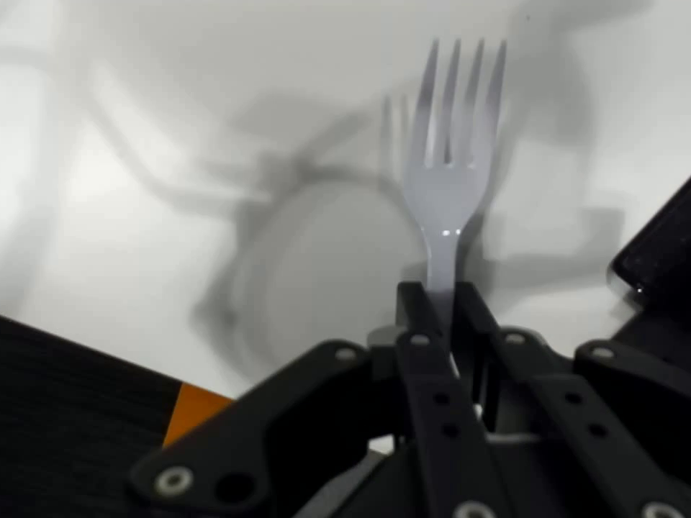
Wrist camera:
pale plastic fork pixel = <447, 187>
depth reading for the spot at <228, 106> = 16.7 cm.
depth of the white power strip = No white power strip visible.
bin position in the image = No bin in view.
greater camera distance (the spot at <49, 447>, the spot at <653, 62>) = The spot at <49, 447>.
